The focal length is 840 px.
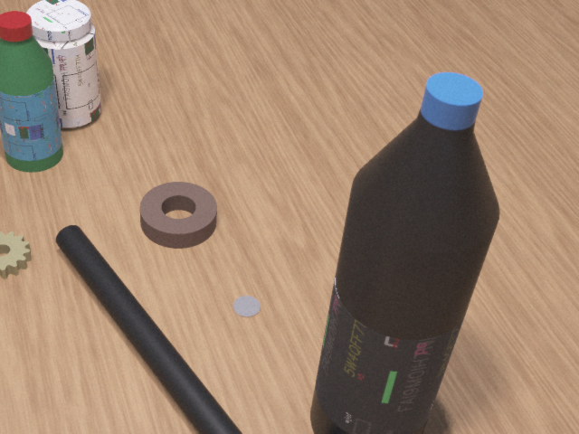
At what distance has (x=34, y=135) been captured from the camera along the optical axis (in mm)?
800

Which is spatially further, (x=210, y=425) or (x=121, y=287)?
(x=121, y=287)

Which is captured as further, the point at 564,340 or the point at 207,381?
the point at 564,340

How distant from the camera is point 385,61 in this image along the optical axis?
3.379 ft

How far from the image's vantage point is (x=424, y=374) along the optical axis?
549 millimetres

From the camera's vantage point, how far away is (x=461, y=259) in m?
0.474

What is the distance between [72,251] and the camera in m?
0.728

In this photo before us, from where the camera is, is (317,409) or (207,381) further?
(207,381)

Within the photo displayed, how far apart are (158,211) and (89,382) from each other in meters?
0.184

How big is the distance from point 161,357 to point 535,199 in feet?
1.412

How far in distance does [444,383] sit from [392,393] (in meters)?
0.144

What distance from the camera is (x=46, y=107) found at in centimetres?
78.9

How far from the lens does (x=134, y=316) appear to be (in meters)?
0.678

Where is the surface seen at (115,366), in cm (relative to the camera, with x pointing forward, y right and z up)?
(67.1, -13.9, -11.9)

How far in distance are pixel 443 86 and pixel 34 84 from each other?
0.451 metres

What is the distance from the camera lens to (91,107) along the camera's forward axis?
2.873 ft

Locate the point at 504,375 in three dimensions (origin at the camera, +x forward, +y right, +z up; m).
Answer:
(0.699, 0.178, -0.131)
